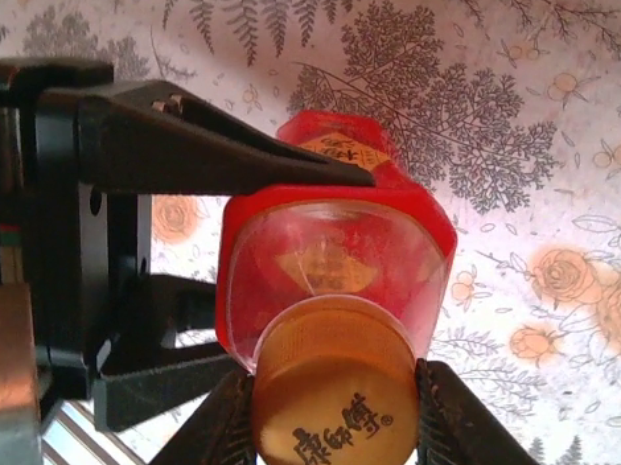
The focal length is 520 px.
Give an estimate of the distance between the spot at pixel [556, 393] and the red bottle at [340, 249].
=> roughly 0.19 meters
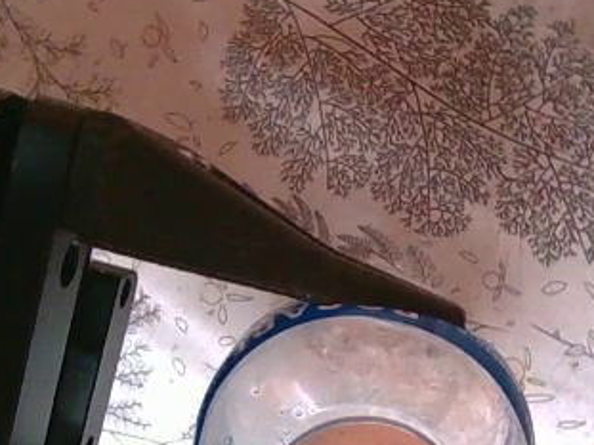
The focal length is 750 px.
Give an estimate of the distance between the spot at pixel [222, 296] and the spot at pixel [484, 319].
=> roughly 0.09 meters
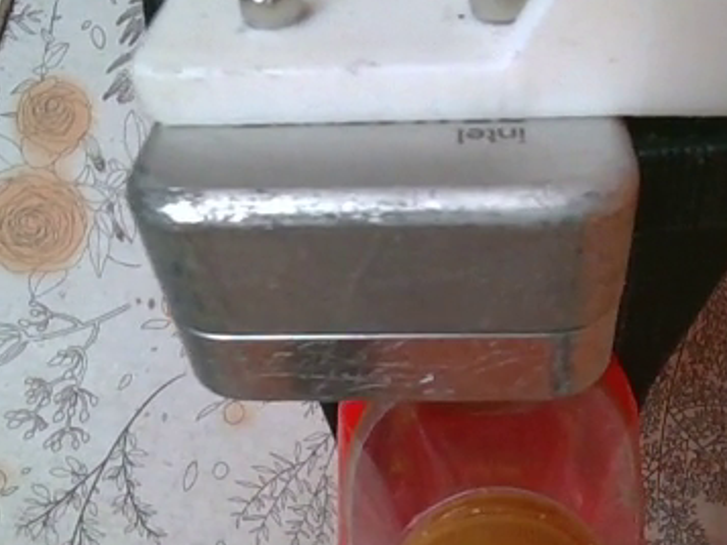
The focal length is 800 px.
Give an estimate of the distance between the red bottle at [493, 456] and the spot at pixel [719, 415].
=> roughly 0.23 meters
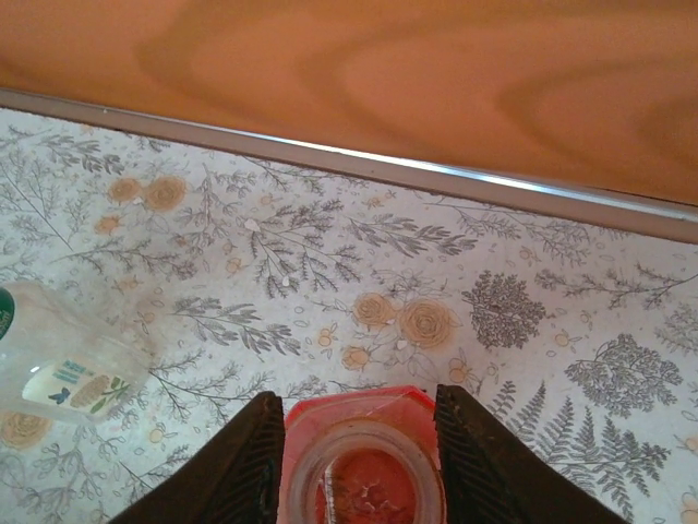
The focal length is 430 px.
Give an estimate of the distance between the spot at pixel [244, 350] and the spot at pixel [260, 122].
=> roughly 0.24 meters
